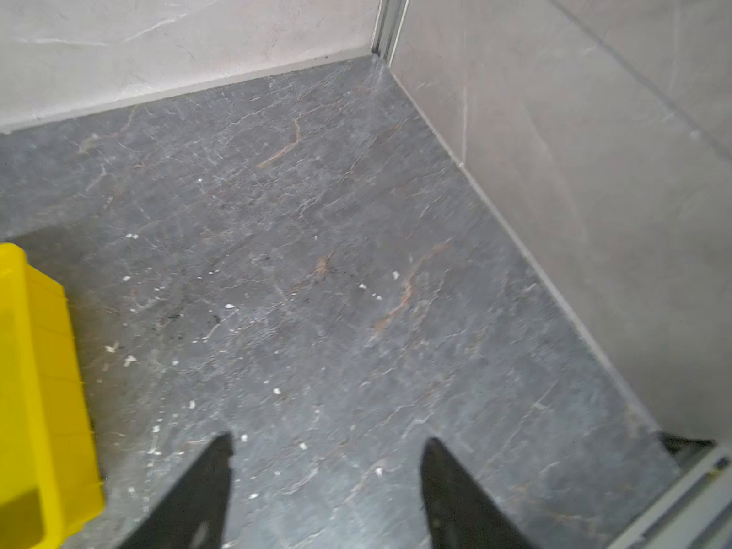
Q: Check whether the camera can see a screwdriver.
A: no
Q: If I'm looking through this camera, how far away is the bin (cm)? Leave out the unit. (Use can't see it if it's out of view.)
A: 25.9
